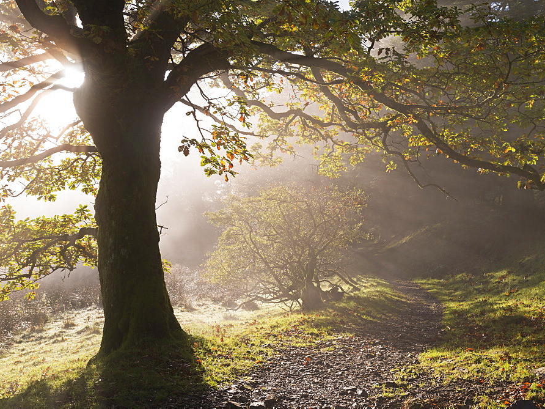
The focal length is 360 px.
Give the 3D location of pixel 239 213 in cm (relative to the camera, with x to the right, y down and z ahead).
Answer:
(-162, 42, 1767)

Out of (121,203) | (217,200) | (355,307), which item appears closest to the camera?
(121,203)

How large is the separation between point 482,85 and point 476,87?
10.9 inches

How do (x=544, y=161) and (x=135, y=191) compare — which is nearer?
(x=135, y=191)

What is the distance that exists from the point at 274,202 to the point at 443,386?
12.4m

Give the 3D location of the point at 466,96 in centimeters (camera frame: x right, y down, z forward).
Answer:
(508, -282, 934)

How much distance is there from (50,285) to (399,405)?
113ft

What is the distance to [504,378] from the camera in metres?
6.00

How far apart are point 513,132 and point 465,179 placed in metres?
5.70

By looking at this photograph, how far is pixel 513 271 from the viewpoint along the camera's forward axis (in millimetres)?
19565

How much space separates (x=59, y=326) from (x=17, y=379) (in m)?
12.5

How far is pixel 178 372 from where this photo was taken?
594cm

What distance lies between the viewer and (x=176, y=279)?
1279 inches

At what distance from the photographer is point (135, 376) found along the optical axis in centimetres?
556

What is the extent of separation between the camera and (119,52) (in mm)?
5929

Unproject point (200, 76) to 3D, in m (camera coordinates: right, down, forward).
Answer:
(-1.72, -3.03, 8.47)

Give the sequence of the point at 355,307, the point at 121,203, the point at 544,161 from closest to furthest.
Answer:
the point at 121,203 < the point at 355,307 < the point at 544,161

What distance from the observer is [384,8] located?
7.99m

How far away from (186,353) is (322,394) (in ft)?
8.53

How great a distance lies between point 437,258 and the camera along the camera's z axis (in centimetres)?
2833

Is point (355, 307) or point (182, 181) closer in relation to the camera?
point (355, 307)

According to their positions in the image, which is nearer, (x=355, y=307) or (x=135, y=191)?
(x=135, y=191)

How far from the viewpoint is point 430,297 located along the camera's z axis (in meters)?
18.6
